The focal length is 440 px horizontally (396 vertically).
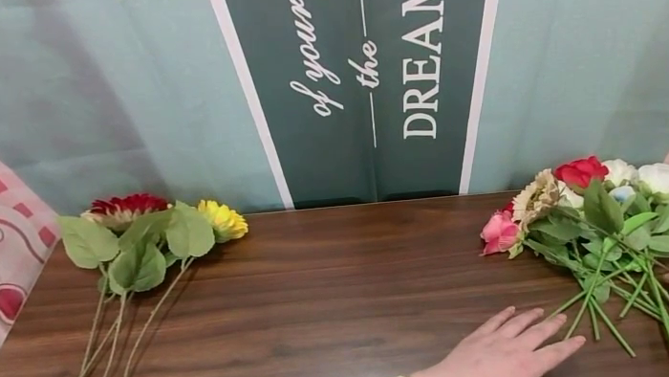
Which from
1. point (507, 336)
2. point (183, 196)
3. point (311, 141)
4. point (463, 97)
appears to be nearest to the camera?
point (507, 336)

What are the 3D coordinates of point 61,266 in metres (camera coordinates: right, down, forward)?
(-0.393, 0.129, 0.694)

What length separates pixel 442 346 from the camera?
51.9 cm

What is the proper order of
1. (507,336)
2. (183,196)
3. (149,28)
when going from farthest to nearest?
(183,196) → (149,28) → (507,336)

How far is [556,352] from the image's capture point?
40.5 centimetres

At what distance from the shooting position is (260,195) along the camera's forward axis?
73.7 centimetres

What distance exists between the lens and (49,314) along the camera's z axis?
63.7cm

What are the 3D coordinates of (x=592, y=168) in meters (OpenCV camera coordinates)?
(0.385, -0.036, 0.620)

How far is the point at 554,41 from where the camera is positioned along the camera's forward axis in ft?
1.804

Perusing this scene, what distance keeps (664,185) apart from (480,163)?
288 millimetres

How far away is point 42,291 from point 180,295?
0.198 m

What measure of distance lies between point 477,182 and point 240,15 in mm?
433

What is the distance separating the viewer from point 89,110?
60.8 centimetres

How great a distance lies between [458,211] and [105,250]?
52.9 cm

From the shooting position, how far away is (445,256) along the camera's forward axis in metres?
0.627

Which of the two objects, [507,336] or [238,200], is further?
[238,200]

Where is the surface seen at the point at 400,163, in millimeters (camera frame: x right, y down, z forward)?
(104, -42, 688)

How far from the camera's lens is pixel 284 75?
598mm

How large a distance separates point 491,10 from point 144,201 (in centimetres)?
51.1

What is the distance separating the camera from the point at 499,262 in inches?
23.67

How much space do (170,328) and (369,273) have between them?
0.892ft

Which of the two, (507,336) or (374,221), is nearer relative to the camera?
(507,336)
